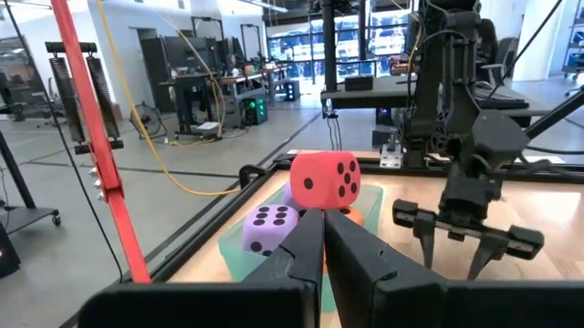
> Viewed upside down, would the dice seen at (270, 222) look higher in the photo than the red die seen at (325, 172)?
Yes
> With y growing downward, would a filter keeping objects whose y is smaller than the y of the red die seen at (325, 172) keep the dice seen at (270, 222)?
No
